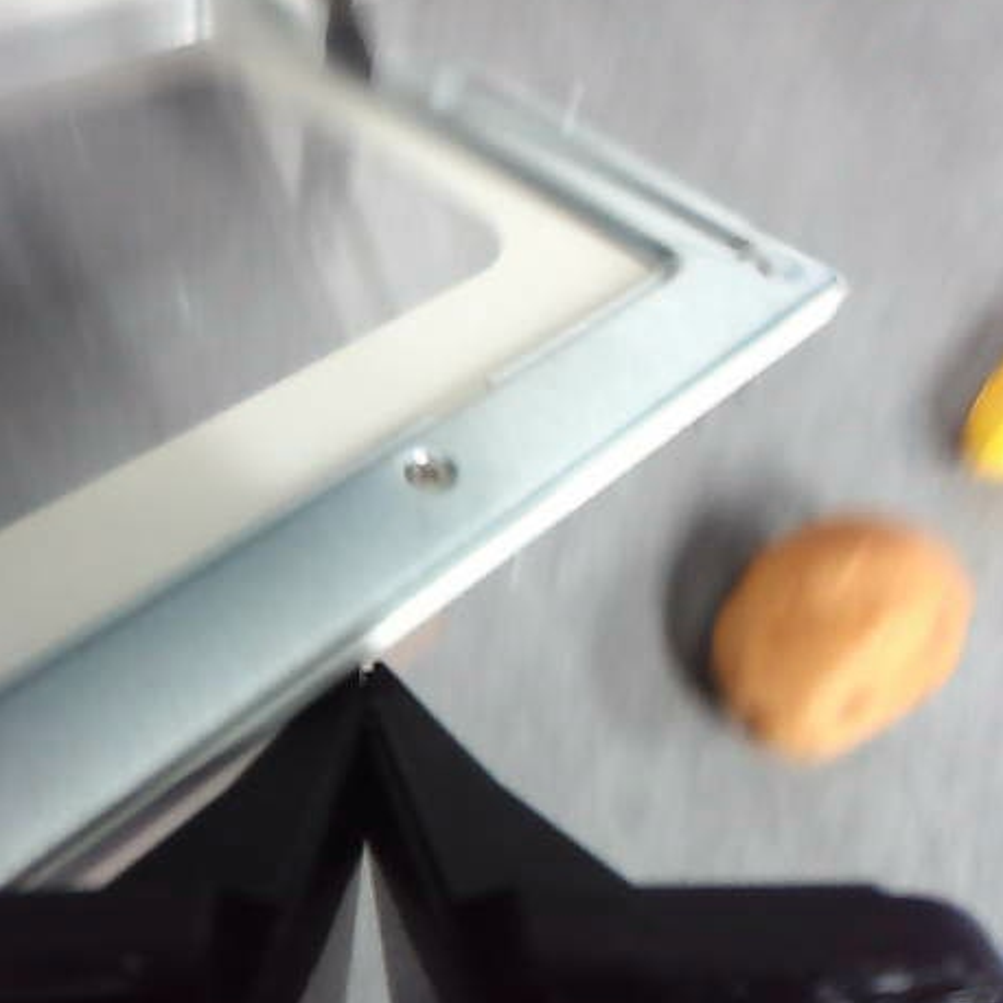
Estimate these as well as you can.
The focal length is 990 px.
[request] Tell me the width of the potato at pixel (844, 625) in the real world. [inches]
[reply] 3.1 inches
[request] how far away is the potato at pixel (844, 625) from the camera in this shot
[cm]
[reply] 28.2 centimetres
